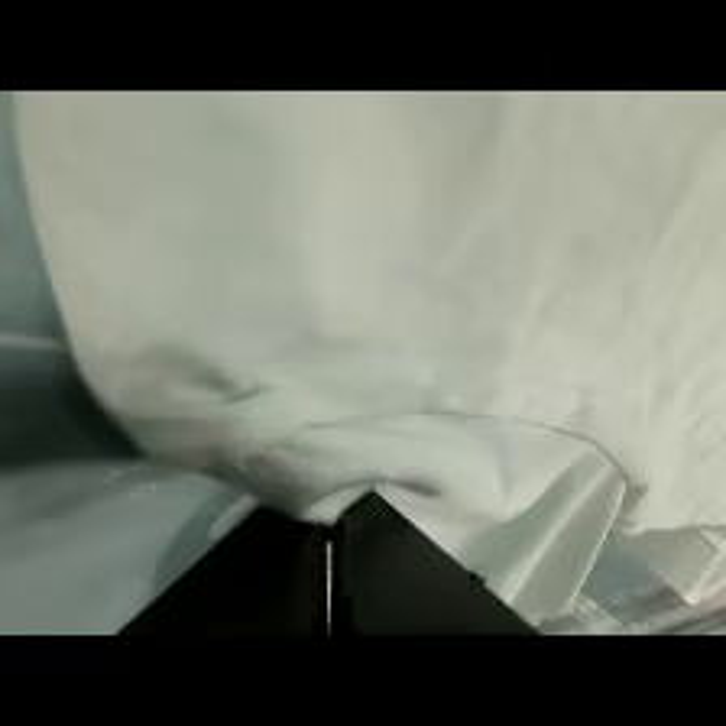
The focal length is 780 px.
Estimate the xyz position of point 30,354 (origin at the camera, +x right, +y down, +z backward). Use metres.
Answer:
(-0.048, -0.003, -0.122)

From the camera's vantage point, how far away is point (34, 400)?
0.418ft

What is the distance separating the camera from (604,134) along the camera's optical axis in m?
0.167

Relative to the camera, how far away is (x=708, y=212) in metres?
0.212

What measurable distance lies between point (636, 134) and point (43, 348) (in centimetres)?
13.3

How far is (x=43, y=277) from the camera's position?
116mm

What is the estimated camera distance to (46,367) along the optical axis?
0.411ft

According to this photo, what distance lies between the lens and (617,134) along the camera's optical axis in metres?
0.169

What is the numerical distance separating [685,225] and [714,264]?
0.100ft

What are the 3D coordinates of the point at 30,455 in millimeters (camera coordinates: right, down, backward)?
(-53, 14, -134)

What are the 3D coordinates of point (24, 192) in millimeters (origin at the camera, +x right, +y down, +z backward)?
(-43, -25, -108)

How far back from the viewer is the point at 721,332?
0.861 feet

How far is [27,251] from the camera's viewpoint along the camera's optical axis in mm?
113

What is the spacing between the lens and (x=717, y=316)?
0.834 ft
